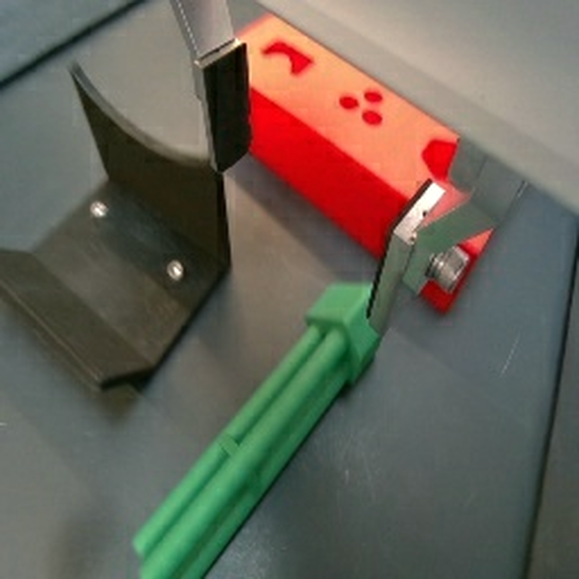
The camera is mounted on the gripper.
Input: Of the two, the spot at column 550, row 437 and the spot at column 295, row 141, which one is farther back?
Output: spot at column 295, row 141
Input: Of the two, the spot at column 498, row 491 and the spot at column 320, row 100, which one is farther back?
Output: spot at column 320, row 100
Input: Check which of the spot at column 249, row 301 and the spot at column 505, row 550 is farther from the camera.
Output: spot at column 249, row 301
